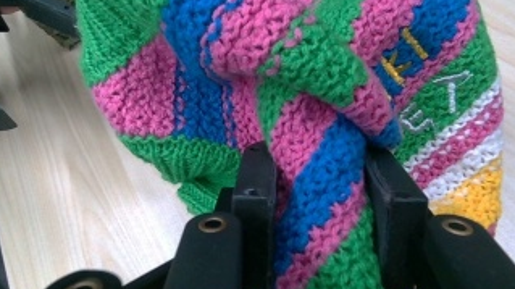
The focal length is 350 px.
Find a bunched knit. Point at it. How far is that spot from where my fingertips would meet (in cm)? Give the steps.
Where the fingertips would meet: pixel (306, 162), depth ≈ 11.2 cm
Bunched knit: pixel (317, 183), depth ≈ 7.8 cm
Ahead = object depth − fingertip depth = 7.8 − 11.2 = -3.4 cm
Right of the fingertips ≈ 0.0 cm
Down from the fingertips ≈ 0.3 cm
Total distance = √(ahead² + right² + down²) = √((-3.4)² + 0.0² + 0.3²) = 3.4 cm
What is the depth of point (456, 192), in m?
0.097
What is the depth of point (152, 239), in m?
0.231
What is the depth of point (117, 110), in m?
0.087
